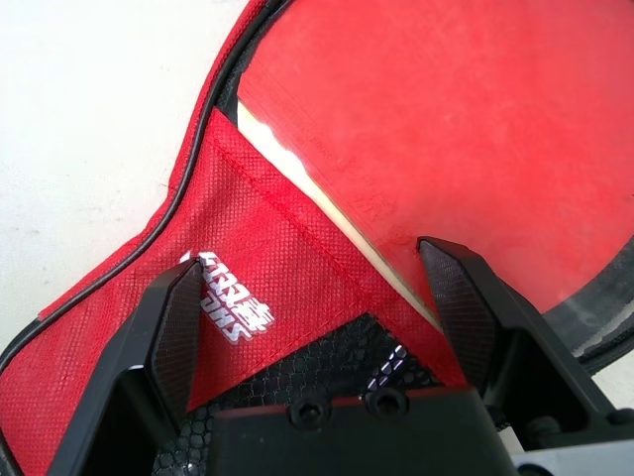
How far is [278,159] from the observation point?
15.2 centimetres

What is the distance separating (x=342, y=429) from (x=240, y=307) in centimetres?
8.8

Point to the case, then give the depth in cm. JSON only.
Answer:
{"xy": [260, 258], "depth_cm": 14.5}

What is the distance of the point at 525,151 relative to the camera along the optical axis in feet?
0.490

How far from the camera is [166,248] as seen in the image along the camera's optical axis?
0.482ft

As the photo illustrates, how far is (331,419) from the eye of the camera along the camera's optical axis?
63mm

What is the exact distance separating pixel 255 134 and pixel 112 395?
10.7cm

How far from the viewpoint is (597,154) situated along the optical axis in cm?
14.6

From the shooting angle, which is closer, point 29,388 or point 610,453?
point 610,453

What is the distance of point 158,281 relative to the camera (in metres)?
0.110

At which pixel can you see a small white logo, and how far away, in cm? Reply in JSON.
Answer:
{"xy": [230, 296], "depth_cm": 14.4}

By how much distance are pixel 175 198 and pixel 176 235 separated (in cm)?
1.4

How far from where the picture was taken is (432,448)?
2.29 inches

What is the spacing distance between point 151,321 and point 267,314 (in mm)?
56

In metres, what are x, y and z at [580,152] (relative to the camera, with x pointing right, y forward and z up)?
(0.102, 0.147, 0.032)

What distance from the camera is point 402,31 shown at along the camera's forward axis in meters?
0.152

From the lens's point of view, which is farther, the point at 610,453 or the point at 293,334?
the point at 293,334

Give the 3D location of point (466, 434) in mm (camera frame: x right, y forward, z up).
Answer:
(24, 60, -30)

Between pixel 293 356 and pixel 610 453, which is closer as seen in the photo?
pixel 610 453
